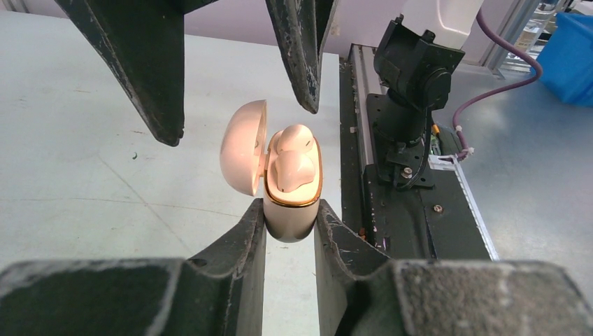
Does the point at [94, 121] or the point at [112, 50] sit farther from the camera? The point at [94, 121].
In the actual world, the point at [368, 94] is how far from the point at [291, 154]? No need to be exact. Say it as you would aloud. Forty-one centimetres.
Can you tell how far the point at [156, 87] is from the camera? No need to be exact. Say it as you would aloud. Thirteen centimetres.
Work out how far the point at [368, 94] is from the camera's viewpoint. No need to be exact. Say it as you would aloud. Forty-nine centimetres.
